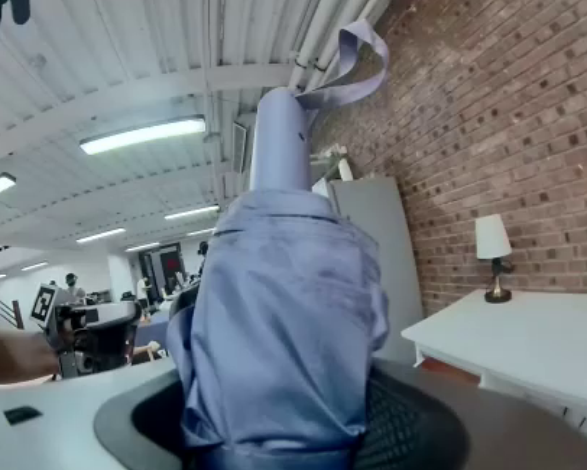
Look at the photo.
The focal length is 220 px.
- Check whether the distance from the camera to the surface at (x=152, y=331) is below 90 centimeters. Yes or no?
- No
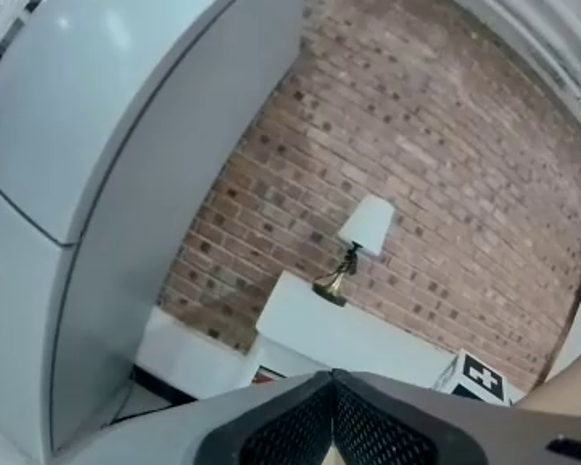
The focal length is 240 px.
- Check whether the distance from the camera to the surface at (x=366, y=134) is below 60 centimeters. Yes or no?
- No
